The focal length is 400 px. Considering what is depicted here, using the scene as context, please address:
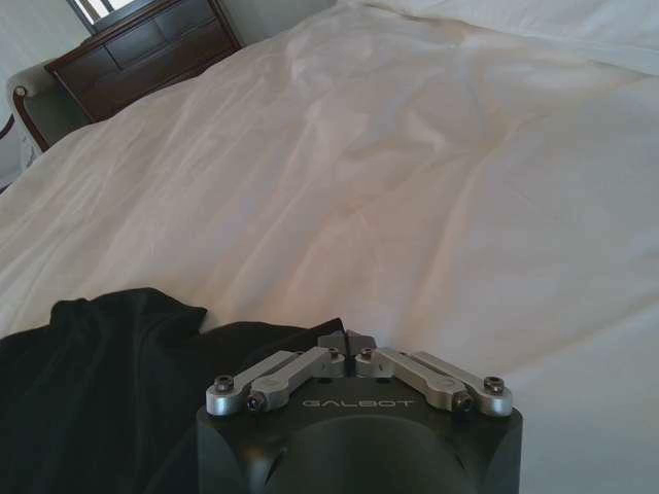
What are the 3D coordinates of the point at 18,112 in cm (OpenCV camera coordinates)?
(-182.4, -82.1, 238.0)

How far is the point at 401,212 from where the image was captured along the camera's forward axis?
0.31m

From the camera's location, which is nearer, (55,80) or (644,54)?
(644,54)

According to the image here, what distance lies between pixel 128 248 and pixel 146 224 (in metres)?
0.04

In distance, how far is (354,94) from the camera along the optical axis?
527 millimetres

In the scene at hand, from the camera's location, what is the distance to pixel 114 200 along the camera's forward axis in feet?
2.03

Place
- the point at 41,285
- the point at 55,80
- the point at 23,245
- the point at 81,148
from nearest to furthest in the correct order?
the point at 41,285 < the point at 23,245 < the point at 81,148 < the point at 55,80

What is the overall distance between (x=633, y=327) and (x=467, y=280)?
80 millimetres

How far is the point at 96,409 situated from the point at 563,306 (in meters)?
0.29

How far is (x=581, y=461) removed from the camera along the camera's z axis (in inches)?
6.15

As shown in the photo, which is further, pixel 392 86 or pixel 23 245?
pixel 23 245

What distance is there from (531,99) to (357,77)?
0.844ft

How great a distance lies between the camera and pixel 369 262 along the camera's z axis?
0.937 feet

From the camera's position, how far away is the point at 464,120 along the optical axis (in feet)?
1.28

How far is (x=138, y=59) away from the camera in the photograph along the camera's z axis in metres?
2.56

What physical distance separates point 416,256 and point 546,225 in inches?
3.08

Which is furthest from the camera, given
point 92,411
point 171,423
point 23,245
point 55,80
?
point 55,80

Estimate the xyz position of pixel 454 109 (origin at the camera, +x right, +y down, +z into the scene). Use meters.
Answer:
(0.134, -0.145, 0.414)

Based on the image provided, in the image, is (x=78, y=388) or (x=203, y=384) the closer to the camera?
(x=203, y=384)

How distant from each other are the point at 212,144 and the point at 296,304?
16.63 inches

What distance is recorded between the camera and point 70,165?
1.05 metres

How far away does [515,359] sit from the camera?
0.19 m

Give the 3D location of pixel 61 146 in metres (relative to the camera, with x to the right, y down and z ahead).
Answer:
(-0.819, -0.323, 1.244)
